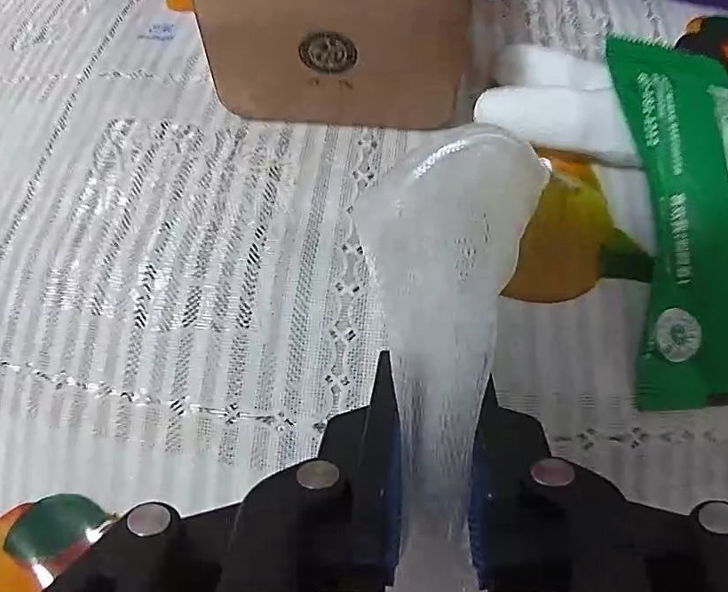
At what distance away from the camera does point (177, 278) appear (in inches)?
6.27

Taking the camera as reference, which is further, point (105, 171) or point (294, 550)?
point (105, 171)

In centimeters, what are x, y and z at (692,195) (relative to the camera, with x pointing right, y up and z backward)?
(10.3, 3.0, -14.7)

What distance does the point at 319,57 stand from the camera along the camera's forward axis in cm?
15.3

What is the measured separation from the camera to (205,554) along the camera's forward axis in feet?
0.23

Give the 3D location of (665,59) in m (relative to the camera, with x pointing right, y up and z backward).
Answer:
(0.104, 0.081, -0.155)

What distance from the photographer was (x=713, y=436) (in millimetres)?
135

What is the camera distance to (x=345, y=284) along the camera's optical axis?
6.22 inches

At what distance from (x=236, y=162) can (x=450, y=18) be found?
3.32 inches

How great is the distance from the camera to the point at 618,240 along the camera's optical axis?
0.532 ft

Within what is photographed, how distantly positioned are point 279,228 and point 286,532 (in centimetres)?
11.1

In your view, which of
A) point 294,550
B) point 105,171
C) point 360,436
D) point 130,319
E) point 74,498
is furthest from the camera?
point 105,171

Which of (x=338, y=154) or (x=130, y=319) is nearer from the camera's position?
(x=130, y=319)

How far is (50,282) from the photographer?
15.9cm

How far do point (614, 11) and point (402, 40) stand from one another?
0.441 ft

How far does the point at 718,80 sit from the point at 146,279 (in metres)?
0.21

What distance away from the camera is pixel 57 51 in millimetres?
203

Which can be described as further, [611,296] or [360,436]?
[611,296]

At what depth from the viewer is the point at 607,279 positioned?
0.513 ft

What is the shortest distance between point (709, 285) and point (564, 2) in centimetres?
14.9

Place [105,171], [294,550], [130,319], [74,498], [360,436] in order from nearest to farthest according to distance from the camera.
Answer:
[294,550]
[360,436]
[74,498]
[130,319]
[105,171]

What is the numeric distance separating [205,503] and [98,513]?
0.03m

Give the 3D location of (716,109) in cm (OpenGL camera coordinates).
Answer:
(12.1, 6.2, -15.2)
